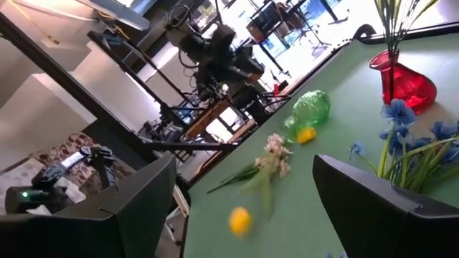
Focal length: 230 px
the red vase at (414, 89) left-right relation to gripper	right
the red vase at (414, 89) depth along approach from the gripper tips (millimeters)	253
